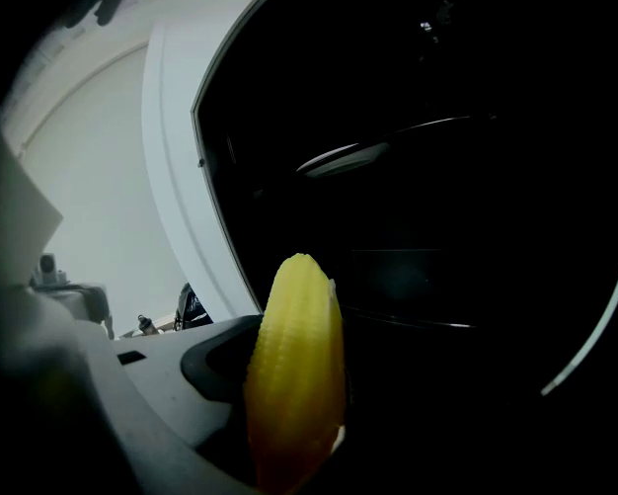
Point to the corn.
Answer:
(295,371)

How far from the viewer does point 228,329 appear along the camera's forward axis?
0.064 meters

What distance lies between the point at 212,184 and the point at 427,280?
0.500m

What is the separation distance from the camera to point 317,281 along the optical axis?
100 millimetres

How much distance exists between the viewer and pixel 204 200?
0.188 metres

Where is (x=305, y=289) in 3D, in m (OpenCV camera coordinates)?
(-0.002, 0.028, 0.095)

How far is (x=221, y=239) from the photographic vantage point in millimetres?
205

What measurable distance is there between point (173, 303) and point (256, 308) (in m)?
0.897

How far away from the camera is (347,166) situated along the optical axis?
22.0 centimetres

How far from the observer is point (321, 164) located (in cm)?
21.8

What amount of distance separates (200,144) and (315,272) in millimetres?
235

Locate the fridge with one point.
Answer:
(435,193)

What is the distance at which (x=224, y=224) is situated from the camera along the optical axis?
0.631ft

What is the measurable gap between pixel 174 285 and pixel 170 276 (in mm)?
59

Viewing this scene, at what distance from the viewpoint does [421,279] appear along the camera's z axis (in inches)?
13.33

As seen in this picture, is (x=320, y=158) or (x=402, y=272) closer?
(x=320, y=158)

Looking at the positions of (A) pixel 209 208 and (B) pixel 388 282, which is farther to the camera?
(B) pixel 388 282

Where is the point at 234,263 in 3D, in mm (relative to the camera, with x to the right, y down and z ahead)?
(-114, 24, 213)
